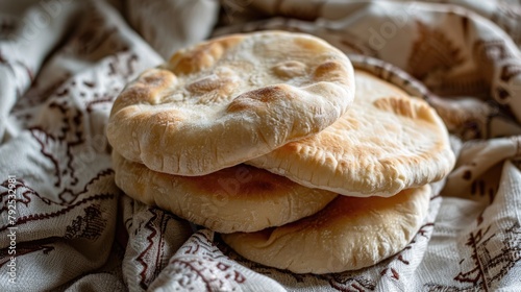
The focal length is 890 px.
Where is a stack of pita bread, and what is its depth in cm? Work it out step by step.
Position in the image: (281, 150)
Endpoints: (113, 110), (441, 178)
Span in the image = √((441 - 113)² + (178 - 110)²) = 335 px
True span ≈ 20.9 cm
Depth = focal length × true span / span in the image = 890 × 20.9 / 335 = 55.5 cm
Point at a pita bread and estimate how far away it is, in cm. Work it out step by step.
Position in the image: (229, 102)
Endpoints: (108, 136), (350, 69)
Span in the image = √((350 - 108)² + (136 - 69)²) = 251 px
True span ≈ 15.6 cm
Depth = focal length × true span / span in the image = 890 × 15.6 / 251 = 55.3 cm
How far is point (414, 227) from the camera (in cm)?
57.5
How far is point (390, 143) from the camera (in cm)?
57.9
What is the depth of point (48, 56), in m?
0.806
